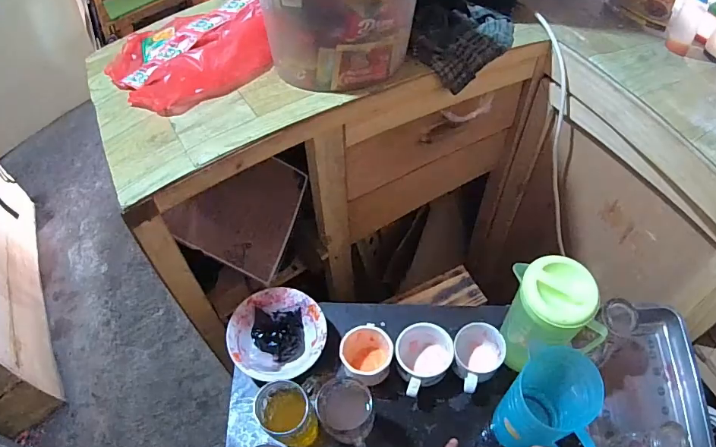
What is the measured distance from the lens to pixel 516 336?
64.0 cm

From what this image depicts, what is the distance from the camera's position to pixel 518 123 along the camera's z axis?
97.8 centimetres

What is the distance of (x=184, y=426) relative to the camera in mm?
1408

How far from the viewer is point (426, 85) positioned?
0.741 meters

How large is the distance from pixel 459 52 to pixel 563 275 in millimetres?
413

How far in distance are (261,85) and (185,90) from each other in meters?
0.120

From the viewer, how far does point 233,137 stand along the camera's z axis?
0.627 metres

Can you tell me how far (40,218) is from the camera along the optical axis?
82.68 inches

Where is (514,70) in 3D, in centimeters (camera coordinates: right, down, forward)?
(28.1, -29.5, 81.4)

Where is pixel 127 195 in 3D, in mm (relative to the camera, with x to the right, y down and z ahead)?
(-305, -46, 568)

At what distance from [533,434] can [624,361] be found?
11.92 inches

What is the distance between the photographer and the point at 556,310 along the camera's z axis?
0.556 m

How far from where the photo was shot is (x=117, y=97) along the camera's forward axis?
0.723 meters

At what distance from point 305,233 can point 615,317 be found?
1.844 ft

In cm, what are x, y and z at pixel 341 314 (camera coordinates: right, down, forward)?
(-2.8, 15.2, 77.9)

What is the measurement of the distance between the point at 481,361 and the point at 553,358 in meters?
0.175

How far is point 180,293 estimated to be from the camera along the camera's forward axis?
733mm
